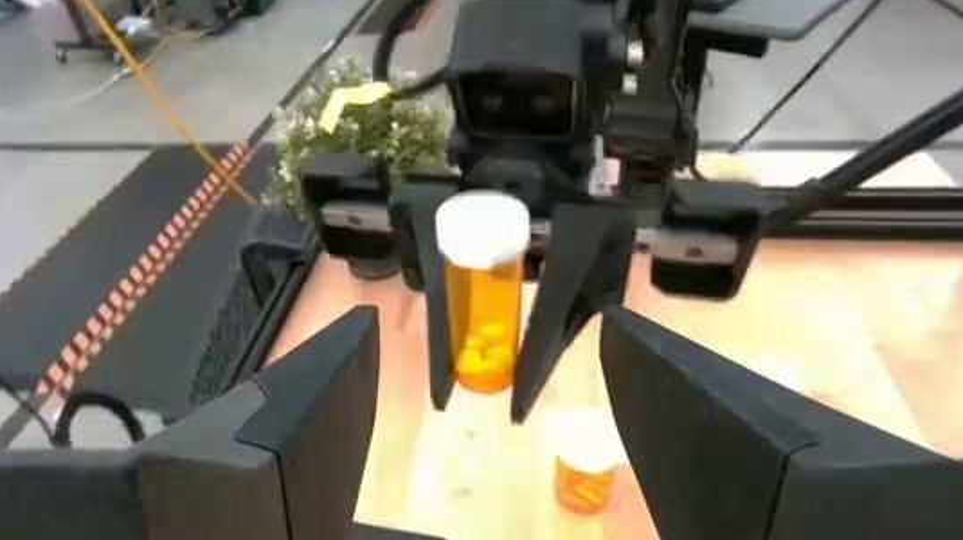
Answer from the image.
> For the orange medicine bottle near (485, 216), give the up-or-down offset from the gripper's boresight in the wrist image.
up by 0.2 inches
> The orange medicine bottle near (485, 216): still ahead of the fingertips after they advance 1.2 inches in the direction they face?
yes
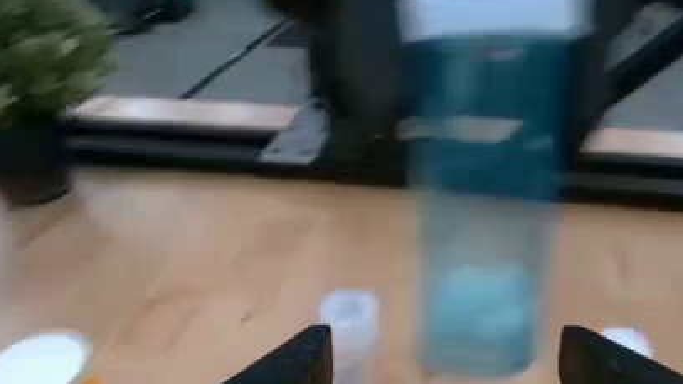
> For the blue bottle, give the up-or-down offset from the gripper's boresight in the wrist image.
up by 2.4 inches
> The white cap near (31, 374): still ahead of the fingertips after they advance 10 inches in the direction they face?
no
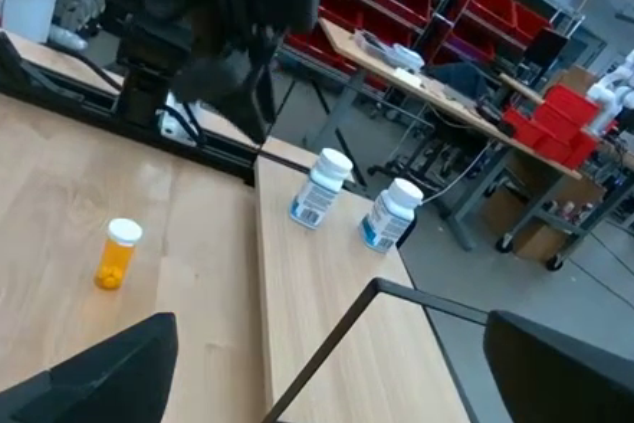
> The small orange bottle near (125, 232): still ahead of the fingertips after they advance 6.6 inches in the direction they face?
yes
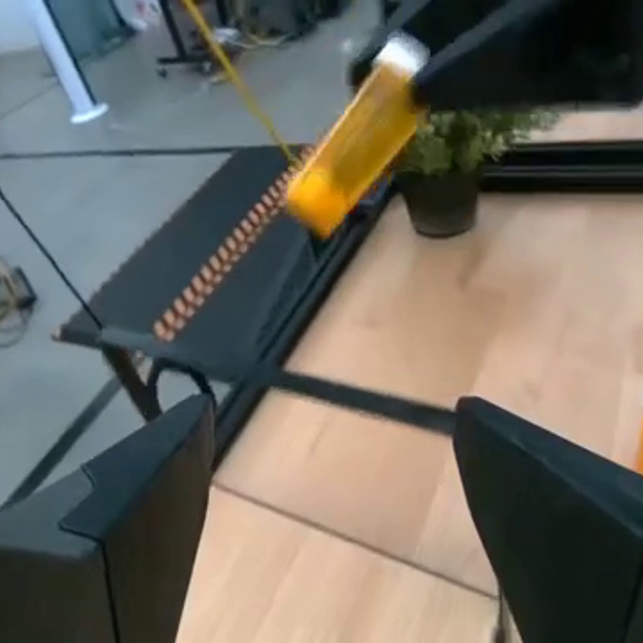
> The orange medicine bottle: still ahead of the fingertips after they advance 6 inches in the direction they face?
no
